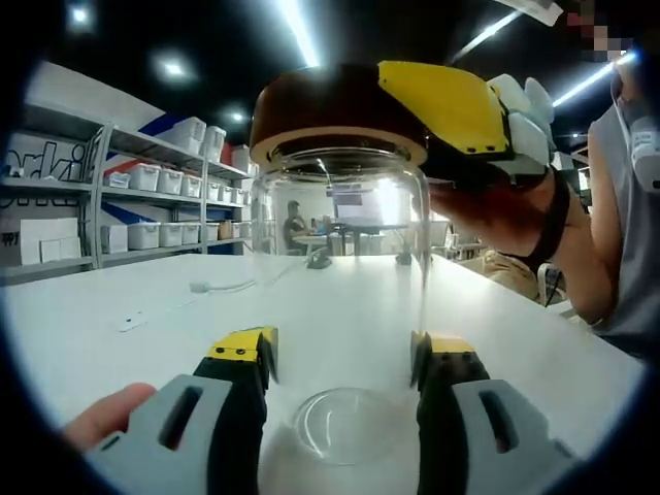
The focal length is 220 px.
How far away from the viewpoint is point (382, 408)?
0.113 meters

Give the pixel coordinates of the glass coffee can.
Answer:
(340,300)

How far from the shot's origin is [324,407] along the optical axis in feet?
0.390

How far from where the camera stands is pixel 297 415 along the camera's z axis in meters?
0.109

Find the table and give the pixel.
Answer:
[154,329]

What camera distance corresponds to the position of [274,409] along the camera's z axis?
0.113 meters
